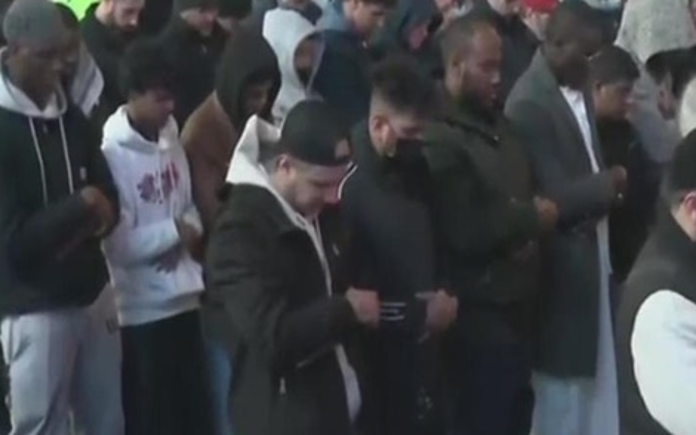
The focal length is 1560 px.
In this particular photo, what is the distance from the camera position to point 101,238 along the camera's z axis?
516 cm

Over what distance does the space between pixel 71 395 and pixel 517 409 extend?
1497mm

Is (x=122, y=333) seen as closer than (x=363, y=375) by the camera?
No

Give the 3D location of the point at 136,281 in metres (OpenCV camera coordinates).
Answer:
(-0.72, 0.22, 5.32)

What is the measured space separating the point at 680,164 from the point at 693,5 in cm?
392

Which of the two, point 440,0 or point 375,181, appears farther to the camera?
point 440,0

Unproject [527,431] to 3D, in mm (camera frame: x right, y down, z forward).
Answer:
(613, 729, 5285)

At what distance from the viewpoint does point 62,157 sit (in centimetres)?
505

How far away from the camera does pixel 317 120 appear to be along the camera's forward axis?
13.3 ft

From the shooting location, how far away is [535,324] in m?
5.33

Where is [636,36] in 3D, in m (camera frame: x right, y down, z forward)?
(1.29, -0.81, 6.95)

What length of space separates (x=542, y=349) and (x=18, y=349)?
1.76 m

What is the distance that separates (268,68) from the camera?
550cm

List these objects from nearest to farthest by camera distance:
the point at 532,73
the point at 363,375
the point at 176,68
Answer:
the point at 363,375 → the point at 532,73 → the point at 176,68

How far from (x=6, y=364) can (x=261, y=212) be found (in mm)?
1947

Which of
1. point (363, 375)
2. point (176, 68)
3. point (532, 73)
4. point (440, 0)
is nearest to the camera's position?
point (363, 375)

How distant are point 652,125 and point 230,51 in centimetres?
162

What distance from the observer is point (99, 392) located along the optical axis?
527 cm

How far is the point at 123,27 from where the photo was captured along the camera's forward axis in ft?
24.5

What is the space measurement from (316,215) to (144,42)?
1.49m

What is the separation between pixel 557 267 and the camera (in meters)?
5.34

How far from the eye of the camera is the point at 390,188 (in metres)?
4.61
